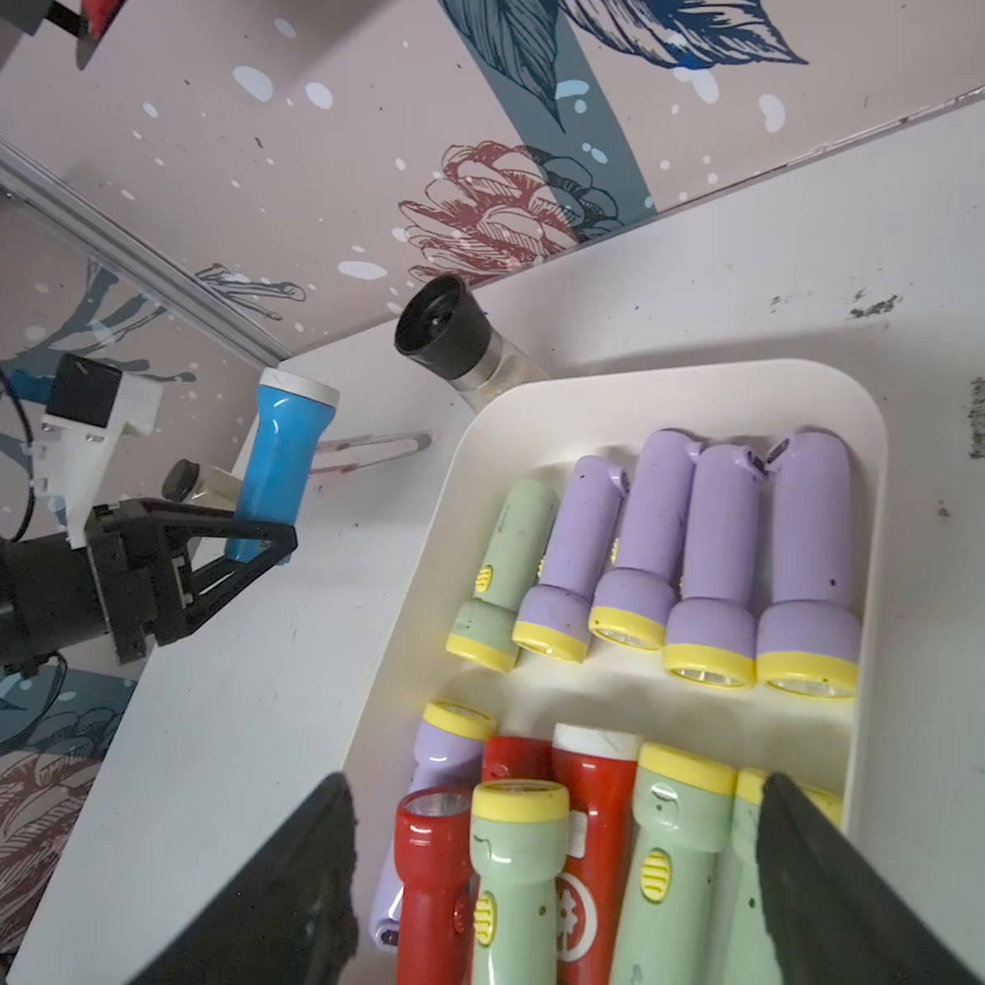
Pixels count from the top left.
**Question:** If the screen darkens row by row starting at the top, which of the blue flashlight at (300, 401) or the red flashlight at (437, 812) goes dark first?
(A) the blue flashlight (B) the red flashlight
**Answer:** A

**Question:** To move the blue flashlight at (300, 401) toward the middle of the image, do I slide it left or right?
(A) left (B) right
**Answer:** B

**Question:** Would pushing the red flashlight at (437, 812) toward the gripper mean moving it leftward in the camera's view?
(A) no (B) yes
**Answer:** A

